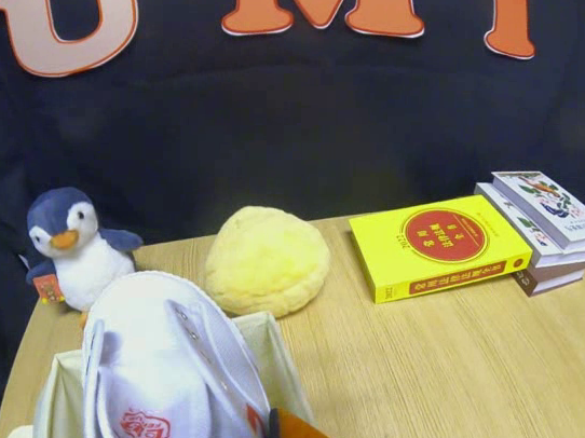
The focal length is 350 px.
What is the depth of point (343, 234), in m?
0.612
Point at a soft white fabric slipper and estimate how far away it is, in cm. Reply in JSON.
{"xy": [168, 384], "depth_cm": 12.7}
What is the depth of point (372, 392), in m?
0.371
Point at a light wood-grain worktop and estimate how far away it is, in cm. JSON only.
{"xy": [508, 406], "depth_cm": 31.4}
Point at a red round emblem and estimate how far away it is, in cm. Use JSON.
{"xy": [438, 246], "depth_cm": 47.8}
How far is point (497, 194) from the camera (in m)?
0.562
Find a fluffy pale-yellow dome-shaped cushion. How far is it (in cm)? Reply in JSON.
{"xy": [266, 274], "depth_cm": 41.2}
